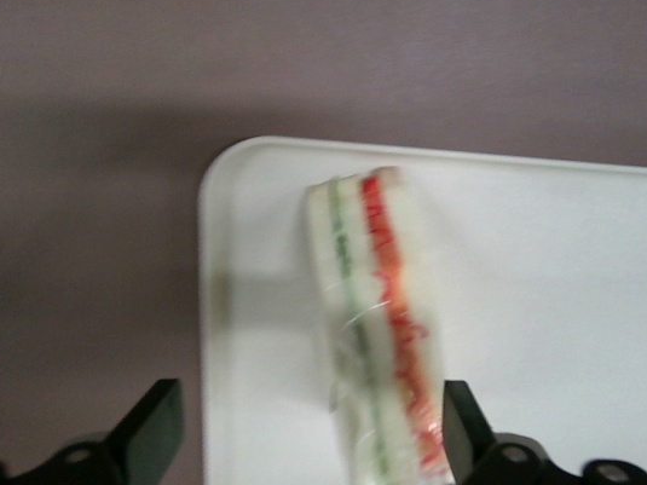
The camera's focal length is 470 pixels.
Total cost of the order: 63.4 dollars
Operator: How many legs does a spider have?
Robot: Eight legs
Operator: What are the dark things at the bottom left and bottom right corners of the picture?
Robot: They are the two fingers of a gripper.
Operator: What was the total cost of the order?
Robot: 63.4 dollars
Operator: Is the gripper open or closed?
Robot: The gripper is open, with its fingers spread apart.
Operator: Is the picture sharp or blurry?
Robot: Somewhat blurry
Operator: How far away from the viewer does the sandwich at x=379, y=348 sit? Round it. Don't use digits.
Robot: twenty-one centimetres
